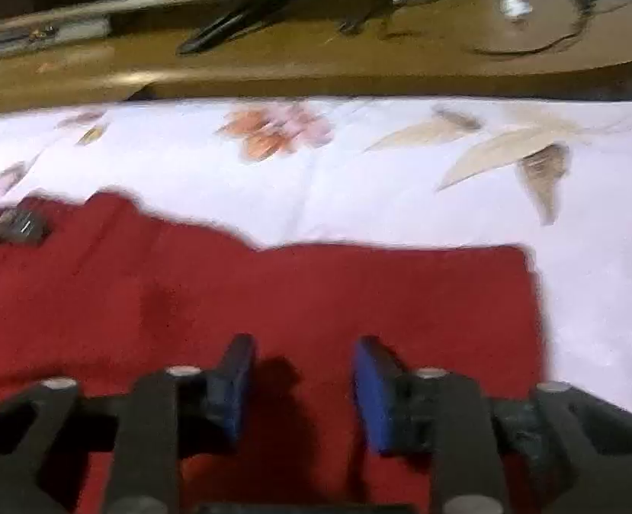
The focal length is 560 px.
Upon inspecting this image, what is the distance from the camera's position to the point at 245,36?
73.5 cm

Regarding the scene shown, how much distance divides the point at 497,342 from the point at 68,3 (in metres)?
0.84

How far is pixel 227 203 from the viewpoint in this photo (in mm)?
270

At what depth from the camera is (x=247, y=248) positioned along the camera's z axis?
21.6cm

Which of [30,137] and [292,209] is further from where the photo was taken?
[30,137]

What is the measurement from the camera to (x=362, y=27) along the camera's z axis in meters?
0.72

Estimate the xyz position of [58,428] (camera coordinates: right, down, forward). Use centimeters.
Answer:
(-3.8, 2.6, 7.6)

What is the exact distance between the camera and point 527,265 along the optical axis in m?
0.20

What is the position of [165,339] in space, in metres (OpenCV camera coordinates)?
(-0.046, 0.026, 0.170)

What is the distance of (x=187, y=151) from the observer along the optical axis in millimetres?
316

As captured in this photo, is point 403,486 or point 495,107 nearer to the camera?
point 403,486

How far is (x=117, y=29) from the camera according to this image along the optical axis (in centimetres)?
81.1

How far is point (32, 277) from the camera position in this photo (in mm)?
220

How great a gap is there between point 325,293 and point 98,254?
0.10 meters

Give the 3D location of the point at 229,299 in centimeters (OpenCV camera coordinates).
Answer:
(-2.8, 1.4, 18.5)

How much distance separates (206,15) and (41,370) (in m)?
0.75

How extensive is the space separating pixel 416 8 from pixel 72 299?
0.72 meters

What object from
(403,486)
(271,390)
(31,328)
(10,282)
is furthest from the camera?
(10,282)

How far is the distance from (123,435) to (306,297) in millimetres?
113

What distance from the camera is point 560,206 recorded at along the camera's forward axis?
243 millimetres

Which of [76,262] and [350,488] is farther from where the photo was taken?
[76,262]

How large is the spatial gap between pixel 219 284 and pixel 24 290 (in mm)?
85

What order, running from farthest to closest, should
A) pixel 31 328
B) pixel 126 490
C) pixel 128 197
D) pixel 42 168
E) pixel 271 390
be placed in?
pixel 42 168, pixel 128 197, pixel 31 328, pixel 271 390, pixel 126 490
